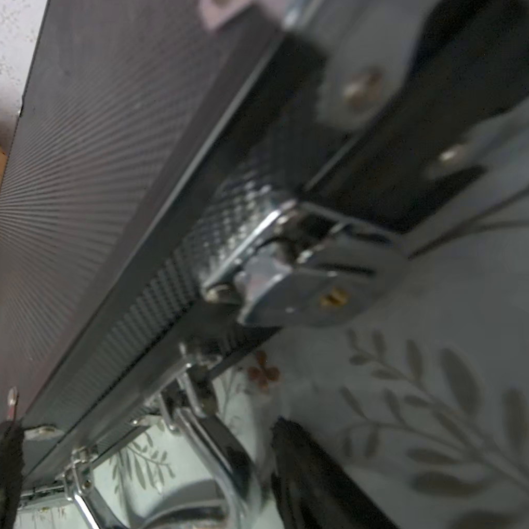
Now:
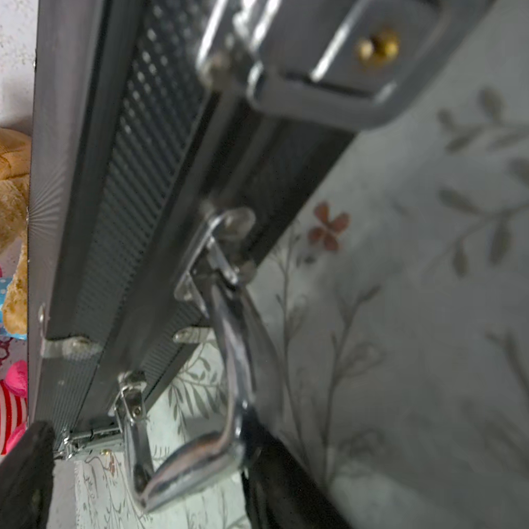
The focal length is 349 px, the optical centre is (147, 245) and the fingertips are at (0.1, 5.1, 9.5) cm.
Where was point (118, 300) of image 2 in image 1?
[92, 403]
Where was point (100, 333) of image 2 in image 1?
[66, 423]
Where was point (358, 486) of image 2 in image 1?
out of view
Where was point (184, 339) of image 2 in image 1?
[139, 423]
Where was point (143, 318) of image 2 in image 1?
[109, 411]
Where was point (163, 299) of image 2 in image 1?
[132, 401]
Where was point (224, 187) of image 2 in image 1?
[202, 336]
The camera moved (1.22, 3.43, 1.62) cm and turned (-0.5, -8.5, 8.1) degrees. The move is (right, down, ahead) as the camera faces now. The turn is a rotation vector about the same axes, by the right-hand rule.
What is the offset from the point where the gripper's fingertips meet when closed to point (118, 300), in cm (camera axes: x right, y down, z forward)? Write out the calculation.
Match in image 1: (92, 403)
Lens distortion: small
Without the rotation = (92, 403) rotated by (0.5, 8.5, -8.1) degrees = (166, 401)
Shift in y = 401 − 300 = 101 px
Pixels from centre = 401 − 245 = 156 px
Depth = (focal length × move down − pixels from centre × move ahead) / shift = (349 × 3.43 − 156 × 1.62) / 101 = (1197.07 − 252.72) / 101 = 944.35 / 101 = 9.3 cm
Right of the camera = (x − centre x) × depth / focal length = (118 − 147) × 9.3 / 349 = -0.8 cm
Down from the camera = (y − centre y) × depth / focal length = (300 − 245) × 9.3 / 349 = 1.5 cm
Offset = (right, down, depth) − fingertips = (-0.8, 1.5, 9.3) − (0.1, 5.1, 9.5) = (-0.9, -3.6, -0.2) cm
Would closing now pinch that exact spot? no
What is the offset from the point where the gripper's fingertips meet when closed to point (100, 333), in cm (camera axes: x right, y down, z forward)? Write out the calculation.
Match in image 1: (66, 423)
Lens distortion: small
Without the rotation = (66, 423) rotated by (0.5, 8.5, -8.1) degrees = (144, 422)
Shift in y = 422 − 333 = 89 px
Pixels from centre = 422 − 245 = 177 px
Depth = (focal length × move down − pixels from centre × move ahead) / shift = (349 × 3.43 − 177 × 1.62) / 89 = (1197.07 − 286.74) / 89 = 910.33 / 89 = 10.2 cm
Right of the camera ≈ -1.4 cm
Down from the camera ≈ 2.4 cm
Offset = (right, down, depth) − fingertips = (-1.4, 2.4, 10.2) − (0.1, 5.1, 9.5) = (-1.5, -2.7, 0.7) cm
Would closing now pinch that exact spot? no
